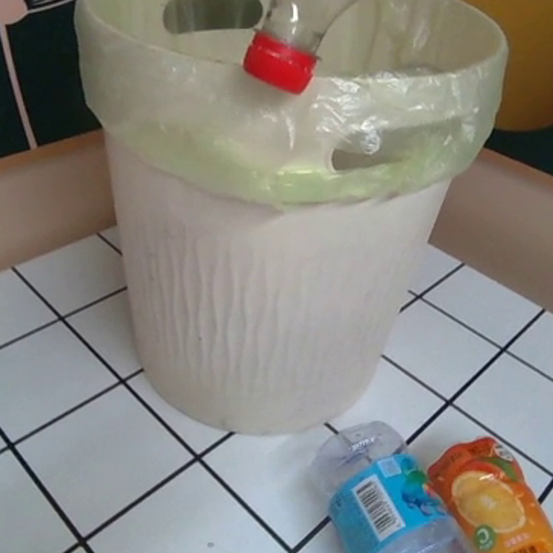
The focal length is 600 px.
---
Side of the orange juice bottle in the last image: right.
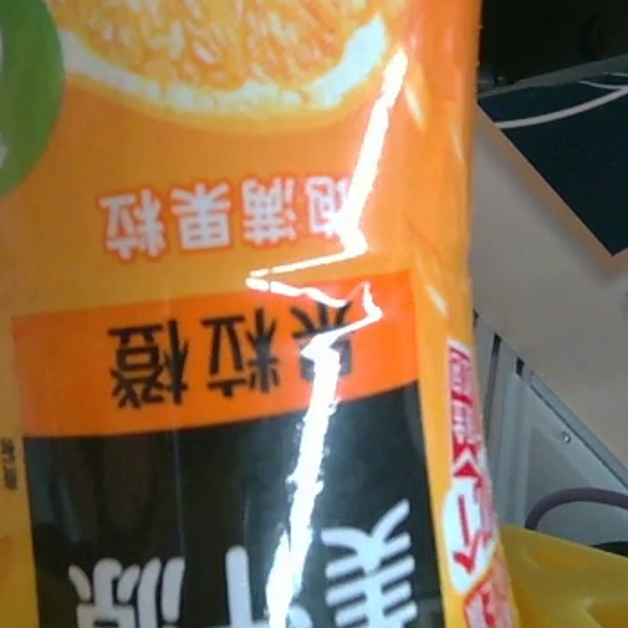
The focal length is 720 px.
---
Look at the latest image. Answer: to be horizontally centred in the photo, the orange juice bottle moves right.
